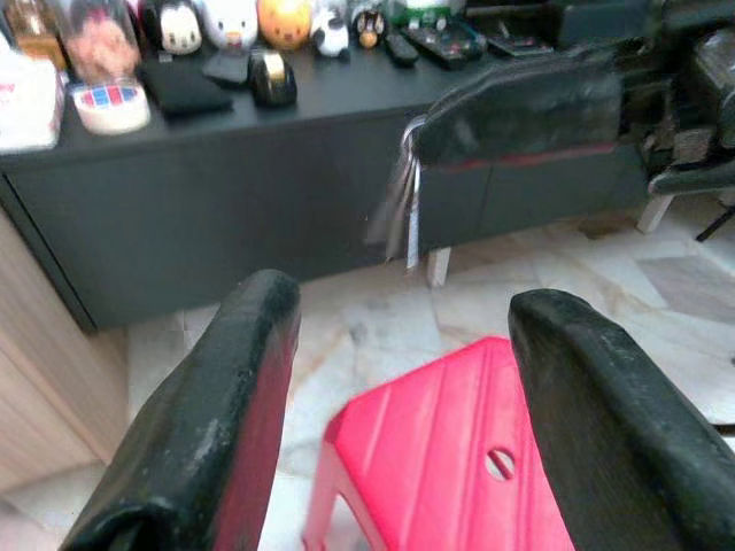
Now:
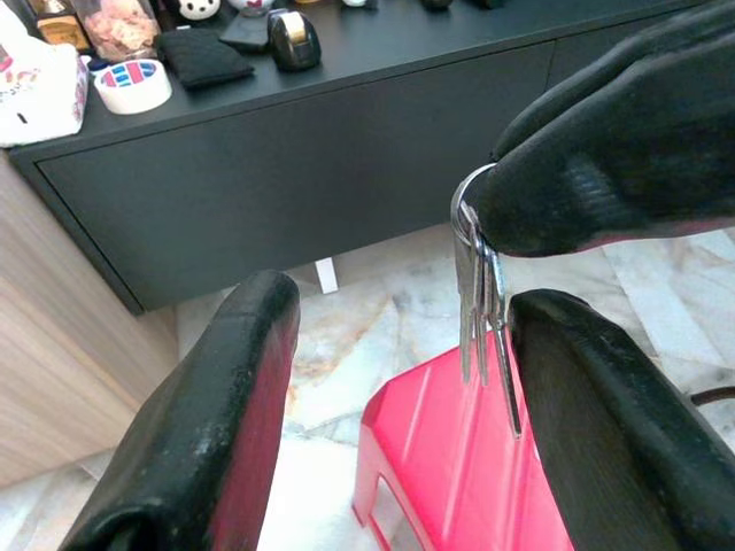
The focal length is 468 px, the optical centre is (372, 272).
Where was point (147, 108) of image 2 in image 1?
[125, 130]
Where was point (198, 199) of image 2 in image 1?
[166, 221]
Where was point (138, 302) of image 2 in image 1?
[92, 321]
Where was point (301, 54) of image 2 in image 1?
[279, 93]
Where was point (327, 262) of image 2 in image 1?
hidden
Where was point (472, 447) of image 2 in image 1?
[428, 462]
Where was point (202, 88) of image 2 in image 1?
[180, 116]
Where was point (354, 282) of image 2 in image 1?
[312, 313]
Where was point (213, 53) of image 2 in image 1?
[194, 85]
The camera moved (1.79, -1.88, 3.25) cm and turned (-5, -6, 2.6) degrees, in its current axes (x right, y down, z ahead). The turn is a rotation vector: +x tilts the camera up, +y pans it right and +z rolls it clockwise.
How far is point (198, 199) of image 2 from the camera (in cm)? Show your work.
Match in image 1: (166, 221)
Lens distortion: small
Corrected for the turn = (166, 221) rotated by (5, 6, -2.6) degrees = (217, 190)
Disparity in x = 217 - 198 = 19 px
Pixels from centre = 217 - 372 = -155 px
Depth = (focal length · move right - pixels from centre · move ahead) / disparity = (468 · 1.79 - (-155) · 3.25) / 19 = (837.72 - (-503.75)) / 19 = 1341.47 / 19 = 70.6 cm
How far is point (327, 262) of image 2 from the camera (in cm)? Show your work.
Match in image 1: hidden, so can't triangulate
Depth by eye ≈ 103.3 cm
